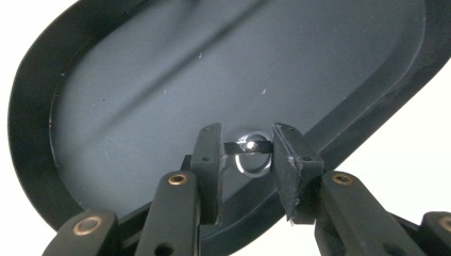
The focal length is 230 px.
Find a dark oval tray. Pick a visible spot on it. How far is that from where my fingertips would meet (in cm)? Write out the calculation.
Where the fingertips would meet: pixel (245, 143), depth: about 11.4 cm
Dark oval tray: pixel (142, 70), depth: about 14.5 cm
Forward = object depth - fingertip depth = 14.5 - 11.4 = 3.1 cm
Right of the fingertips: about -6.2 cm
Down from the fingertips: about -4.4 cm
Total distance = sqrt(forward^2 + right^2 + down^2) = sqrt(3.1^2 + (-6.2)^2 + (-4.4)^2) = 8.2 cm
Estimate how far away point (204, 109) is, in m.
0.150
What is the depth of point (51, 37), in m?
0.118
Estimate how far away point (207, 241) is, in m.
0.140
